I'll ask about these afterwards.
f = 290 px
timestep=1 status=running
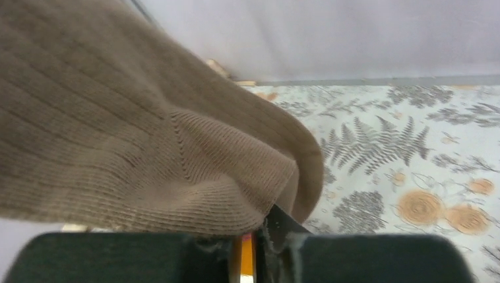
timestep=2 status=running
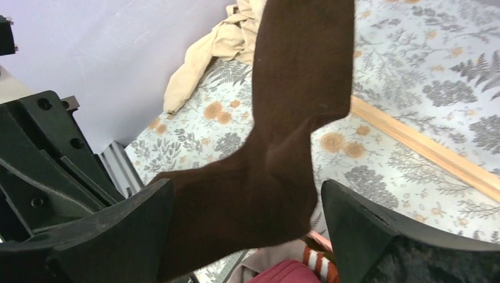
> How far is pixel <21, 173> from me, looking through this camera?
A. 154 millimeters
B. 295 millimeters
A
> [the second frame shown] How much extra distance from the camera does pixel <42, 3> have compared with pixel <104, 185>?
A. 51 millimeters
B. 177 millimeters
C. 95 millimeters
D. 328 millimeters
D
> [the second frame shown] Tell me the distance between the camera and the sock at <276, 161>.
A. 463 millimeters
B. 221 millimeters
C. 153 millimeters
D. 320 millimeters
C
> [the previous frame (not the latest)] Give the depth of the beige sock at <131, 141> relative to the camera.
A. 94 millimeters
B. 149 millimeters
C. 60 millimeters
A
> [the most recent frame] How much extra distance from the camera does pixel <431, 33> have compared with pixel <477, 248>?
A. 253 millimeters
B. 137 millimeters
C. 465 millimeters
C
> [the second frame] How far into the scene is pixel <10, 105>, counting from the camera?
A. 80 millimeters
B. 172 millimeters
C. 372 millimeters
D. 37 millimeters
B
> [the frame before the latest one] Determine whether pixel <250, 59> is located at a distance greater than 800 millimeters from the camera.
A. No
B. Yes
A
